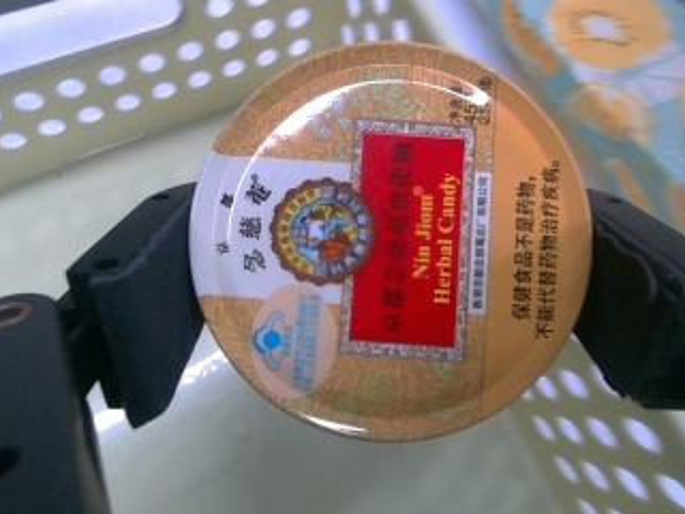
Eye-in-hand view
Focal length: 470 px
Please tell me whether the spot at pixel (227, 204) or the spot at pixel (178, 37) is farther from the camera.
the spot at pixel (178, 37)
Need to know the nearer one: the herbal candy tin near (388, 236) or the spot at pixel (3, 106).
the herbal candy tin near (388, 236)
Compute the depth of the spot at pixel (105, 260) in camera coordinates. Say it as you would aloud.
seven centimetres
